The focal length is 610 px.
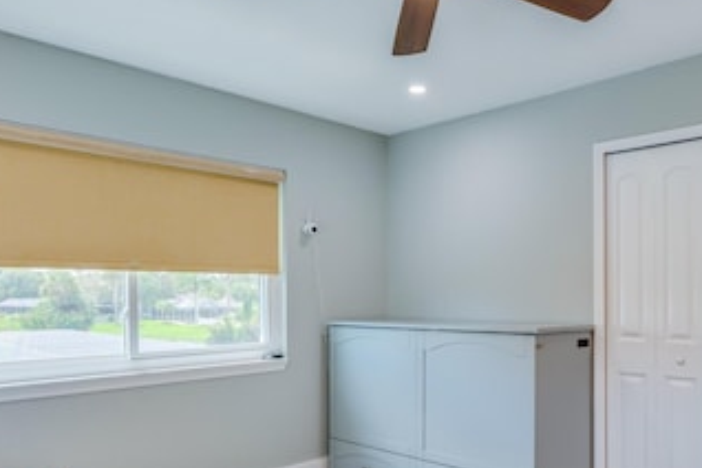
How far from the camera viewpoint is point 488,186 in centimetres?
395

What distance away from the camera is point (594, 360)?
127 inches

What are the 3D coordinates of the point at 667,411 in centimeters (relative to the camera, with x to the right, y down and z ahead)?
(168, 94, 292)

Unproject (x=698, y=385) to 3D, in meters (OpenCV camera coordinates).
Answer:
(1.78, 0.77, 2.82)

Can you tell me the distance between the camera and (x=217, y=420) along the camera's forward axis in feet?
12.0

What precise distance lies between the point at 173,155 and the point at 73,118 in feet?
1.67

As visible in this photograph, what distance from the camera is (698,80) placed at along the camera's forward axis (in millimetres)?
2959

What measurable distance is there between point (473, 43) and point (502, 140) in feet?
3.44

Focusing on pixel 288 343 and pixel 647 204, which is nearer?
pixel 647 204

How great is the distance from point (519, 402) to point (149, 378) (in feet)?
6.57

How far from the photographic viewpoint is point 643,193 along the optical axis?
3.15 metres

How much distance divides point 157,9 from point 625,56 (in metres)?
2.21

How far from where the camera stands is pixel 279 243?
4092 mm

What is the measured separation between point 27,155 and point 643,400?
335cm

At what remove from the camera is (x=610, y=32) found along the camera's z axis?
2769 millimetres

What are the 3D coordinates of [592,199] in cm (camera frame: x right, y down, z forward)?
(139, -20, 334)

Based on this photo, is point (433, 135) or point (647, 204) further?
point (433, 135)

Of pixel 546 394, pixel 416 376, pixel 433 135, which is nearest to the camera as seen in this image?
pixel 546 394

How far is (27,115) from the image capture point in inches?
128

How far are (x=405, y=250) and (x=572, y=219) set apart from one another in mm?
1403

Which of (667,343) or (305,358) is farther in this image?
(305,358)

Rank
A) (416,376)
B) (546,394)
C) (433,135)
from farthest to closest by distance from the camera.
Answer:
(433,135) > (416,376) > (546,394)

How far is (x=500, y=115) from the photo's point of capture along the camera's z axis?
3934 millimetres
